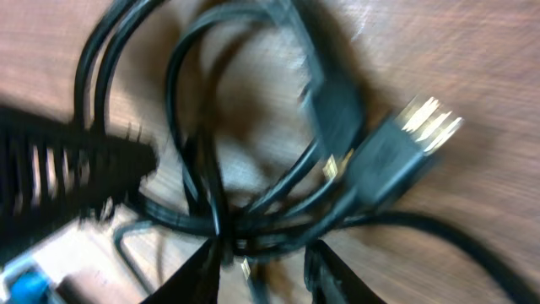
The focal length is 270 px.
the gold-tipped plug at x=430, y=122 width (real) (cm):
1.4
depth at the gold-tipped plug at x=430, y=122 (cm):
7.8
